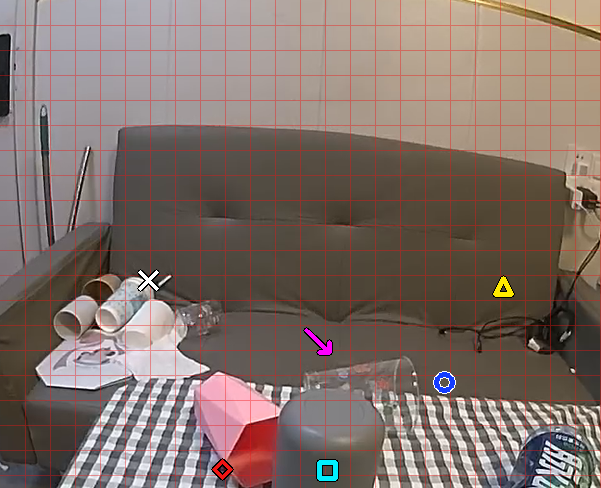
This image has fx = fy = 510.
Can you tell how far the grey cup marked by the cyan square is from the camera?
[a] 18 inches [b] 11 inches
b

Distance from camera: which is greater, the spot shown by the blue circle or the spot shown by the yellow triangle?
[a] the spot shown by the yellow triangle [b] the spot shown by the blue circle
a

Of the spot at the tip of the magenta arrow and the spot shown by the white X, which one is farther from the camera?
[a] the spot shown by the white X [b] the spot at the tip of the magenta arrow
a

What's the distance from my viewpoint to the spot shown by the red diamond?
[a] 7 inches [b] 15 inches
b

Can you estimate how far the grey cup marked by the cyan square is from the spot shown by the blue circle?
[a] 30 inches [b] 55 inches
a

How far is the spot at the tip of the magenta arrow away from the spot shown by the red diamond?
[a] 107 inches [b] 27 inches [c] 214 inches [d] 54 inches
b

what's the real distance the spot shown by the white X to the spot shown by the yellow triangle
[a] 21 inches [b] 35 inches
b

